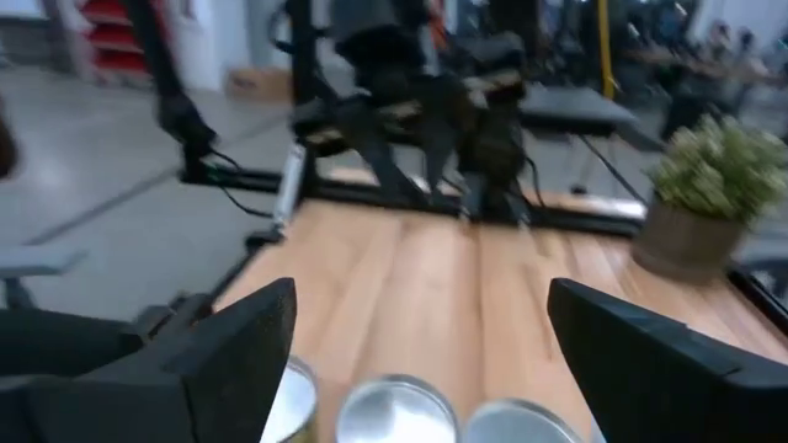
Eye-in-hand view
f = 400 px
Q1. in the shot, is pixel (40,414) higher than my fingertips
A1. No.

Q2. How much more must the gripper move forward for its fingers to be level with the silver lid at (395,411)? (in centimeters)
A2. Something like 7.5 centimeters.

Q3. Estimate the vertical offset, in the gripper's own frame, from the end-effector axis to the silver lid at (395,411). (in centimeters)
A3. Move 12.1 centimeters down.

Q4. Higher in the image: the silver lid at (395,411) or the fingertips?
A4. In the image, the fingertips appear higher than the silver lid at (395,411).

